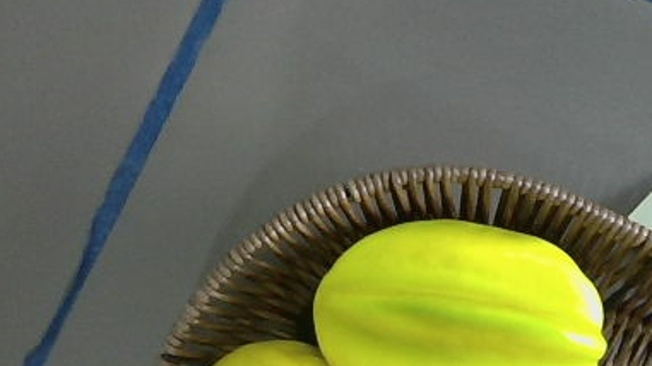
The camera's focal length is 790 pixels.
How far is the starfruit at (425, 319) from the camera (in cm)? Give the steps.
True size ~ 10.1 cm
Edge pixels: (316, 304), (605, 346)
Size in the image = sqrt((605 - 316)**2 + (346 - 304)**2) = 292 px
Distance = focal length * true size / size in the image = 790 * 10.1 / 292 = 27.3 cm
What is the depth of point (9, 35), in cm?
34.3
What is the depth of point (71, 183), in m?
0.341
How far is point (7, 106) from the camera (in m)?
0.343
